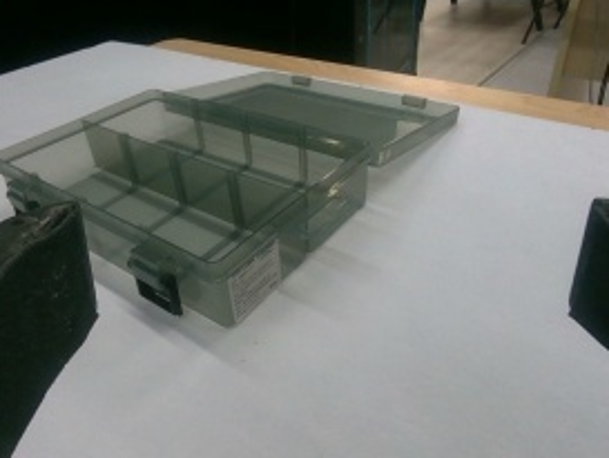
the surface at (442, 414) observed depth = 182 millimetres
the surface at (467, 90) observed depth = 498 millimetres
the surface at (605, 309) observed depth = 72 millimetres
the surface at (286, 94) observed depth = 460 millimetres
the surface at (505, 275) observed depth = 242 millimetres
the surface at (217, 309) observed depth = 219 millimetres
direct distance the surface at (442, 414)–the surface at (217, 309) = 103 millimetres
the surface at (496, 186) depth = 309 millimetres
